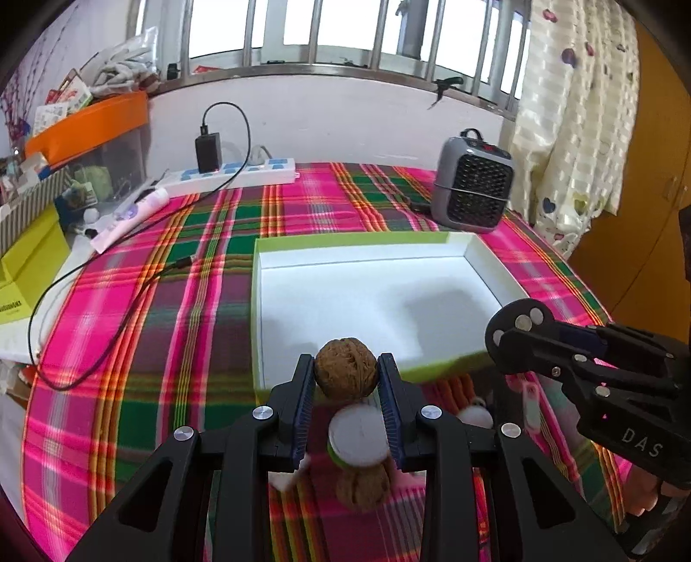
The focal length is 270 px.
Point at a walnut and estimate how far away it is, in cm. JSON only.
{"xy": [344, 374], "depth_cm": 10.5}
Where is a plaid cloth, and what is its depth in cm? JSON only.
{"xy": [143, 346], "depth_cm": 17.3}
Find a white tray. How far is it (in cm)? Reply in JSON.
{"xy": [484, 264], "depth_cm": 26.7}
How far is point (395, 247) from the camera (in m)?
0.27
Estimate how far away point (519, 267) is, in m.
0.31
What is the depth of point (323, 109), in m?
0.47
